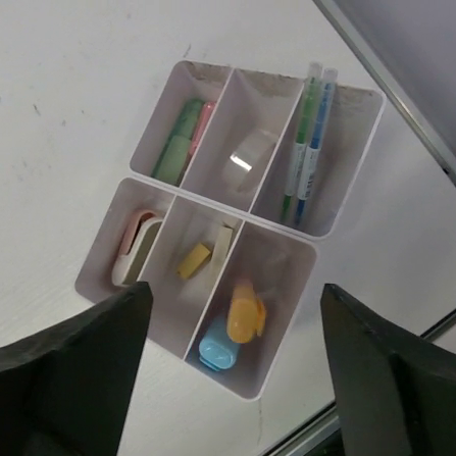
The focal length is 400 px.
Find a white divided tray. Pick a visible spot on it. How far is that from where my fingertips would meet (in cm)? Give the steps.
Where the fingertips would meet: at (233, 293), depth ≈ 14.9 cm
White divided tray: at (273, 254), depth ≈ 33.2 cm
Forward = object depth − fingertip depth = 33.2 − 14.9 = 18.3 cm
Right of the fingertips ≈ 2.6 cm
Down from the fingertips ≈ -0.9 cm
Straight-line distance = √(forward² + right² + down²) = √(18.3² + 2.6² + (-0.9)²) = 18.5 cm
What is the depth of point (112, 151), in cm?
36.1
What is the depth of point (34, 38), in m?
0.37
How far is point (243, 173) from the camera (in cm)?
31.7
